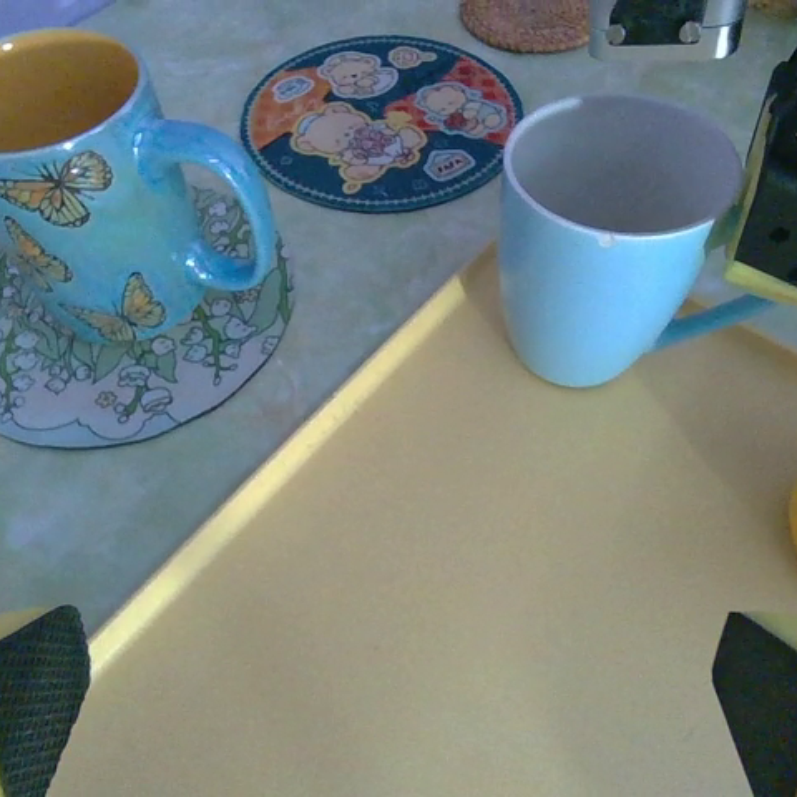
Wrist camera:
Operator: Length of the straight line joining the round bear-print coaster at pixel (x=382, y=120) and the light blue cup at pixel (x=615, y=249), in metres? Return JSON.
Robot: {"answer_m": 0.248}
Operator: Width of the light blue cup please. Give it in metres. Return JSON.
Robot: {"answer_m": 0.080}
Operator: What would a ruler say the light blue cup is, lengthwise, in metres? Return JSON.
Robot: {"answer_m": 0.120}
